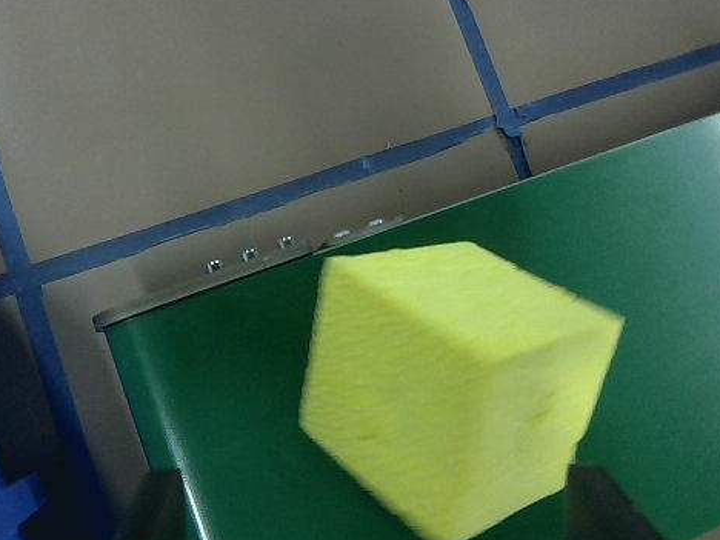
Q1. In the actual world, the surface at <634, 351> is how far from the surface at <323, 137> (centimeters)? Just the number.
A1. 16.7

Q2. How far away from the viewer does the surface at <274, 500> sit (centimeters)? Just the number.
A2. 24.6

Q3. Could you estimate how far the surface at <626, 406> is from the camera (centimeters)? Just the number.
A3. 27.8

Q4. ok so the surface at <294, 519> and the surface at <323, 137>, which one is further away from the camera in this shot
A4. surface at <323, 137>

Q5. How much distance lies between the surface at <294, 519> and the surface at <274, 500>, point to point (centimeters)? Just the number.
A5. 0.9

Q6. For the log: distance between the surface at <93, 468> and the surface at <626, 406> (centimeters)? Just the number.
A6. 21.8

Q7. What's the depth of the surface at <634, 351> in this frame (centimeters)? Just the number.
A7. 28.2

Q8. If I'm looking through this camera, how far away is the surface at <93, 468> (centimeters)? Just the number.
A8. 30.1

